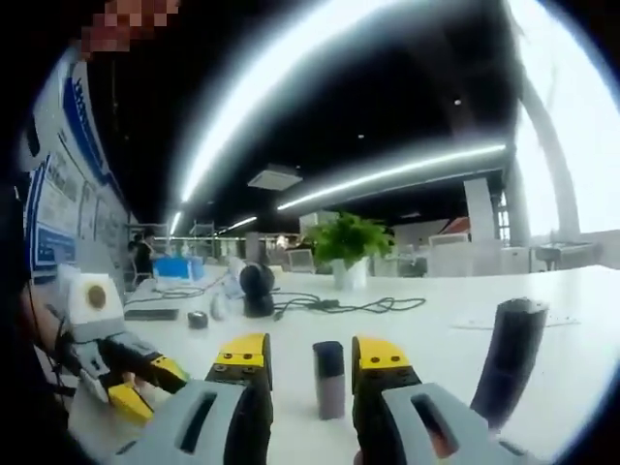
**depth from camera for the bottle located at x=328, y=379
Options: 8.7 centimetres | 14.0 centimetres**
14.0 centimetres

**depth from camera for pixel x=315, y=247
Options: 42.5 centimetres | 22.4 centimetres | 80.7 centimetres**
80.7 centimetres

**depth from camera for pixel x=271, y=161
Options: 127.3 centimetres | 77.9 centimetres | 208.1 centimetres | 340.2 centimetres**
340.2 centimetres

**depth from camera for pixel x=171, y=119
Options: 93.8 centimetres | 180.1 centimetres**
180.1 centimetres

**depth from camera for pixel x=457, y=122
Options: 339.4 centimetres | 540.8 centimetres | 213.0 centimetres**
213.0 centimetres

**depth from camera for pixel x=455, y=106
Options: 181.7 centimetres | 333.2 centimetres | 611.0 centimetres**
181.7 centimetres

